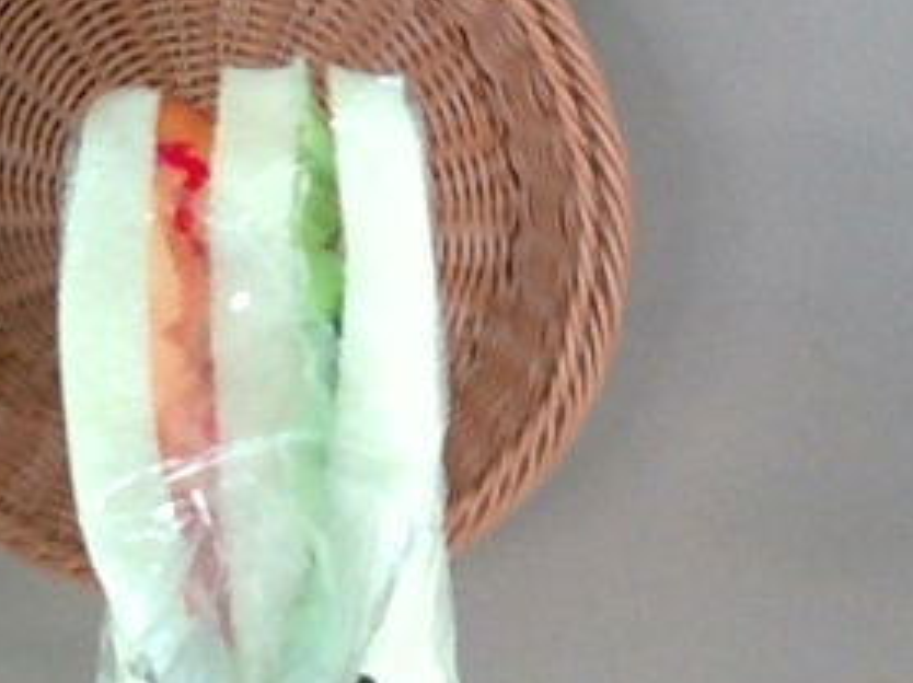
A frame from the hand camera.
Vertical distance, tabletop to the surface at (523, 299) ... 1.0 inches
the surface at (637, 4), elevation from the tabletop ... 0.0 inches
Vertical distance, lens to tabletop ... 17.7 inches
